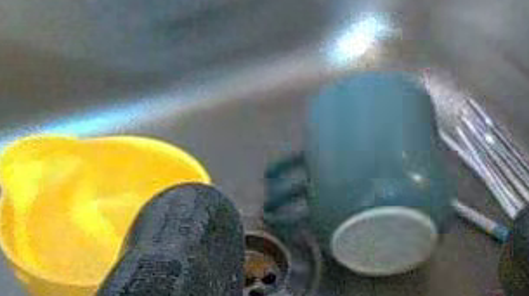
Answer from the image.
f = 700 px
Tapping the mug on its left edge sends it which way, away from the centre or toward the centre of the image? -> away from the centre
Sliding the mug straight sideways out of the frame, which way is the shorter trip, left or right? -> right
